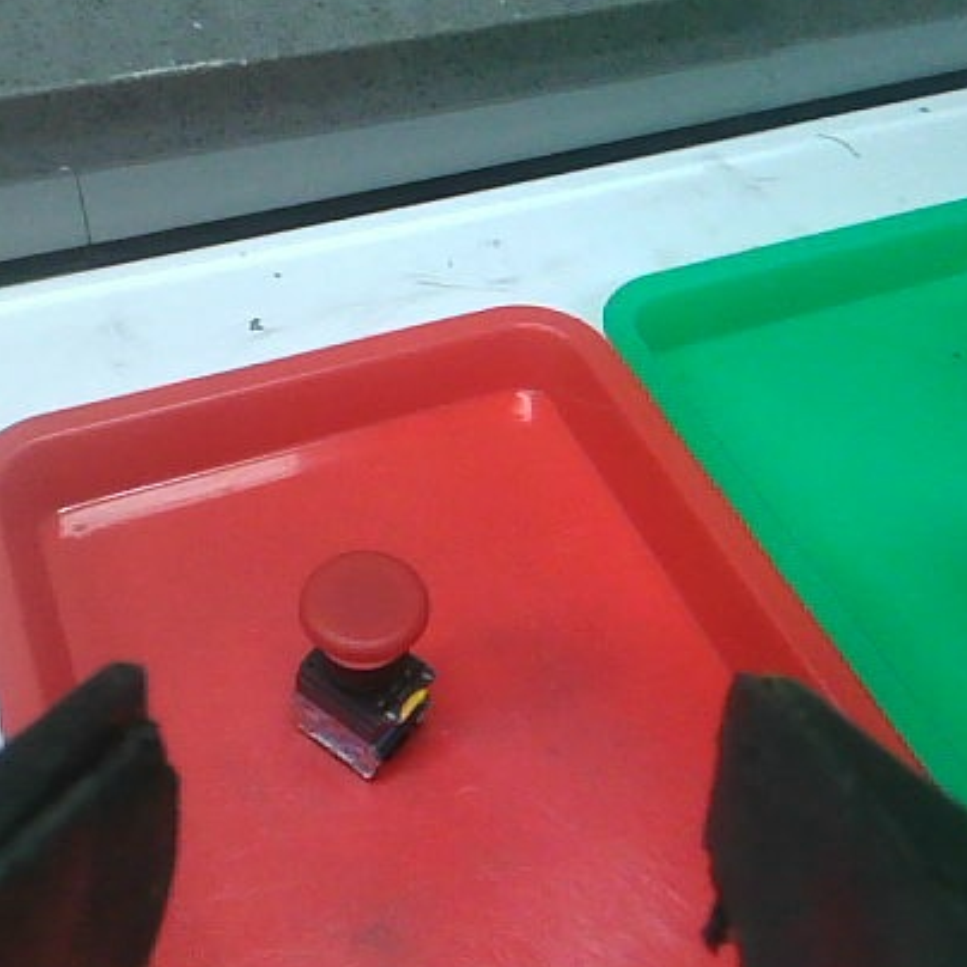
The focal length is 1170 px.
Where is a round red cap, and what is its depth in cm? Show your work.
Pixel: (367, 597)
Opposite edges: (323, 565), (408, 650)
Apparent size = √((408 - 323)² + (650 - 565)²) = 120 px
Actual size ≈ 3.7 cm
Distance from the camera = focal length · actual size / apparent size = 1170 · 3.7 / 120 = 36.1 cm
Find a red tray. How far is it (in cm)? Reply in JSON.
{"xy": [479, 920], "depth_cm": 35.9}
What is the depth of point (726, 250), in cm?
58.6
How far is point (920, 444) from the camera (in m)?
0.51
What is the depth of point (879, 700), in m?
0.40
